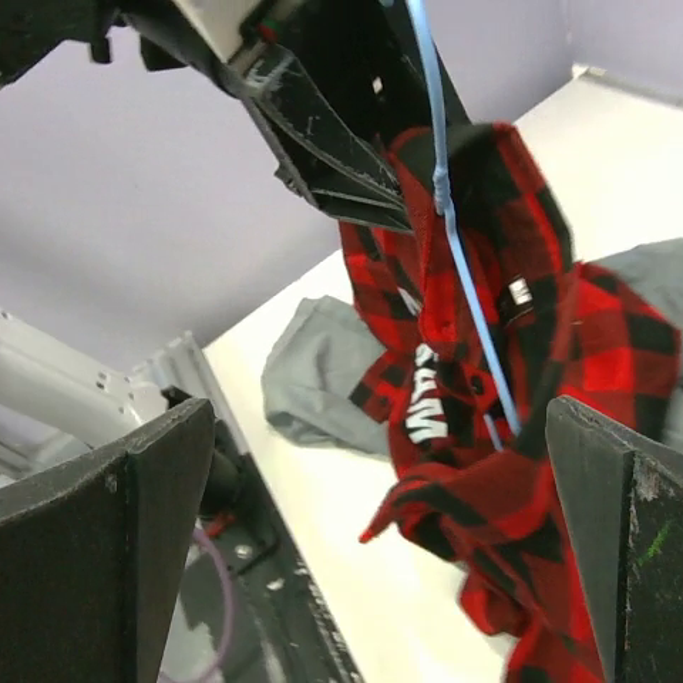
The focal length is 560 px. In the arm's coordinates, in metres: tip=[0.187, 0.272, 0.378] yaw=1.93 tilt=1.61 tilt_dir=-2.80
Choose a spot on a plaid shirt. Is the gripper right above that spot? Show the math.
Plaid shirt: at (495, 530)
Where the gripper would land: (564, 664)
Gap right in the picture ≈ -0.001 m
Gap up in the picture ≈ 0.025 m
Picture right, in the arm's axes = (cos(yaw), sin(yaw)) = (cos(1.93), sin(1.93)) = (-0.352, 0.936)
Picture up, in the arm's axes = (-sin(yaw), cos(yaw)) = (-0.936, -0.352)
Move = gap right × picture right + gap up × picture up = -0.001 × (-0.352, 0.936) + 0.025 × (-0.936, -0.352) = (-0.023, -0.010) m
New position = tip + move = (0.187, 0.272) + (-0.023, -0.010) = (0.164, 0.262) m
Distance to move = √((-0.023)² + (-0.010)²) = 0.025 m
Lined up (within 0.02 m)? 0.025 ≥ 0.02, so no
